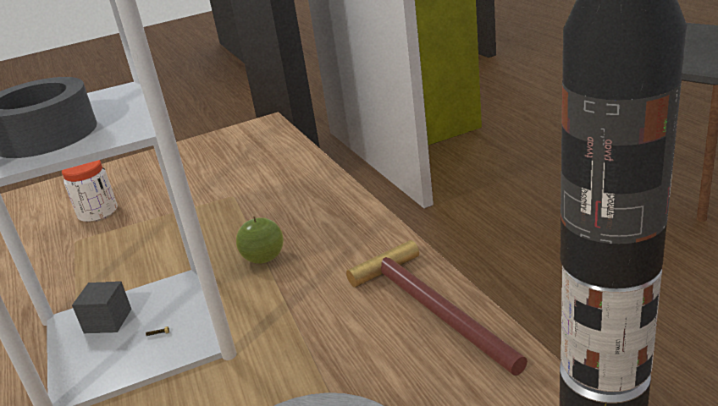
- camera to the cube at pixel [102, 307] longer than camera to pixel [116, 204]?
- no
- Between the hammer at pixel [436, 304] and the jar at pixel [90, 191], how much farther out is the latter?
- The camera's distance to the jar at pixel [90, 191] is greater than its distance to the hammer at pixel [436, 304] by 13.1 inches.
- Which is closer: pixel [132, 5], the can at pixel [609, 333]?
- Out of pixel [132, 5] and the can at pixel [609, 333], closest to the camera is the can at pixel [609, 333].
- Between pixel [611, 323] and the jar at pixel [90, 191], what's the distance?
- Pixel [611, 323] and the jar at pixel [90, 191] are 38.2 inches apart.
